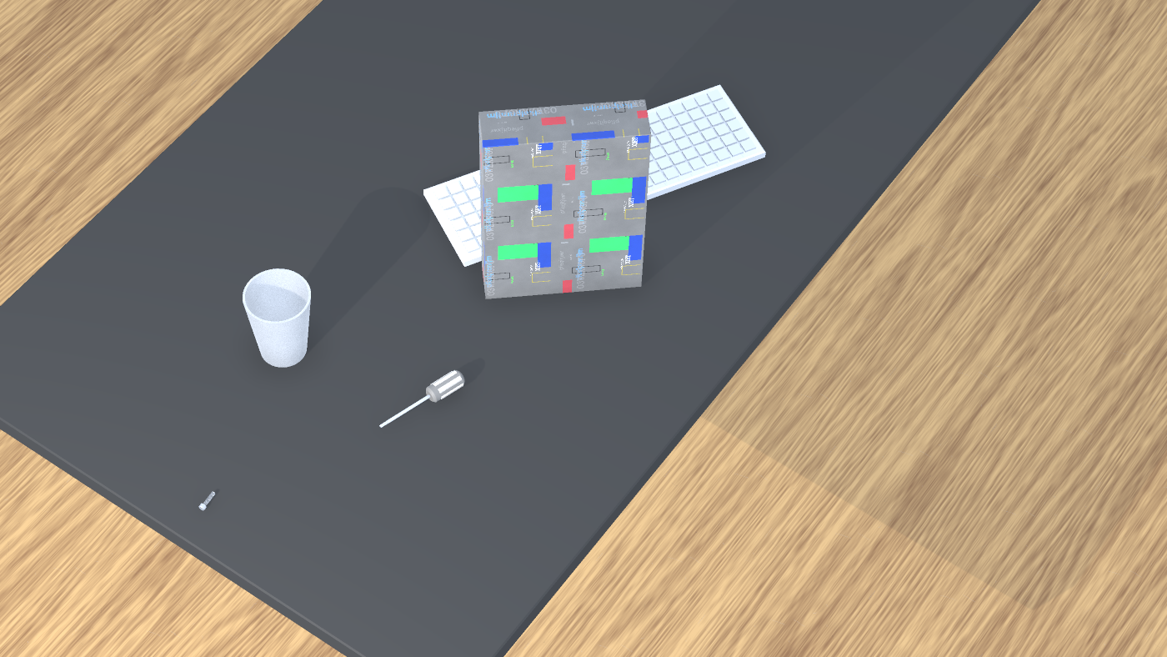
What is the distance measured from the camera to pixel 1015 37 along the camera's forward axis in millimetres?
4409

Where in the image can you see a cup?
(279, 315)

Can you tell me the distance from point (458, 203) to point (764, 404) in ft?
2.880

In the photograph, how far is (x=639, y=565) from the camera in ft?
12.354

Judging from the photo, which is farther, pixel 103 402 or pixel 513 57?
pixel 513 57

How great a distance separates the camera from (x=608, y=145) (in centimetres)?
295.3

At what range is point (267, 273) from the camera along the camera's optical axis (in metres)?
3.053

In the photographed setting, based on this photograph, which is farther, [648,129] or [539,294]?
[539,294]

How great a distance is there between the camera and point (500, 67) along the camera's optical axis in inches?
133.83

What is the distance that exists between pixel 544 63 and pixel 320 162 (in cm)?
34.2

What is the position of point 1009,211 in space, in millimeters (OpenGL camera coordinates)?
(709, 195, -4179)

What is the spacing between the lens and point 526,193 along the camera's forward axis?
3008 mm

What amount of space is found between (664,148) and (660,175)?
46 mm

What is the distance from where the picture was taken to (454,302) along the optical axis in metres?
3.167

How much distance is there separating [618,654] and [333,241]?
83.2cm

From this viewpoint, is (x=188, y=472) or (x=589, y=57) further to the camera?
(x=589, y=57)

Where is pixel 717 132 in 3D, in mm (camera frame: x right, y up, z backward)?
(177, 259, -3318)

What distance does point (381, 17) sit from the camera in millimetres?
3449
